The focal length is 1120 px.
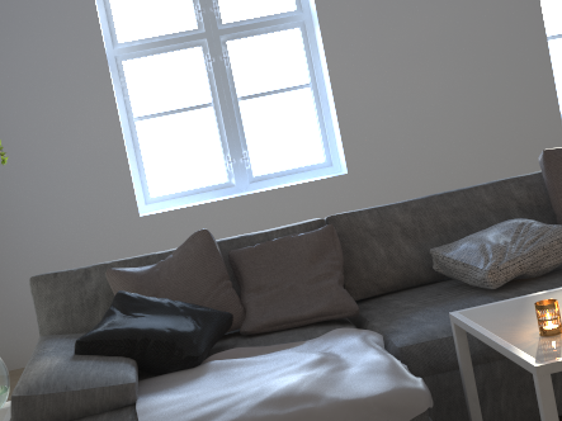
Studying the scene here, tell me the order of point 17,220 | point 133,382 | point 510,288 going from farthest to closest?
point 17,220 > point 510,288 > point 133,382

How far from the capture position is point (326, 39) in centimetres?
635

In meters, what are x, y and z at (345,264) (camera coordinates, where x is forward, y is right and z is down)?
(4.12, 0.24, 0.20)

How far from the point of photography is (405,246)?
4.11 metres

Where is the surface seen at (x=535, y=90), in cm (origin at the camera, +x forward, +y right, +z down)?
(652, 149, -70)

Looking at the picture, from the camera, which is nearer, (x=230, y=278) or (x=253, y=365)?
(x=253, y=365)

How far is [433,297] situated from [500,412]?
57 cm

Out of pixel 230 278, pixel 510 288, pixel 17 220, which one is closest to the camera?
pixel 510 288

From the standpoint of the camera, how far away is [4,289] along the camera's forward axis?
624 centimetres

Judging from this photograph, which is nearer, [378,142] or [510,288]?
[510,288]

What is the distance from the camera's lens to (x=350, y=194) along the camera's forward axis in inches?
253

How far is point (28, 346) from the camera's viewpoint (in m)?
6.28

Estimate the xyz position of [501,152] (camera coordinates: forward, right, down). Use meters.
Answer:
(6.53, 1.29, -0.34)

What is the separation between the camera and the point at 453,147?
255 inches

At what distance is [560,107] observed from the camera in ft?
22.3

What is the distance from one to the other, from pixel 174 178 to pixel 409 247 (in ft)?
8.85

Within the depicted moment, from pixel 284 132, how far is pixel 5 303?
1.86m

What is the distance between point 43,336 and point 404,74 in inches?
126

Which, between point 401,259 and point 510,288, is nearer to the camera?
point 510,288

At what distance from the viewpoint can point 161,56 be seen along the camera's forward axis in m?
6.49

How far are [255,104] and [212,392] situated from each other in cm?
367

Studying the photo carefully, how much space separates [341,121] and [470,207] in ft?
7.57

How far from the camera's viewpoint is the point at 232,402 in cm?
296
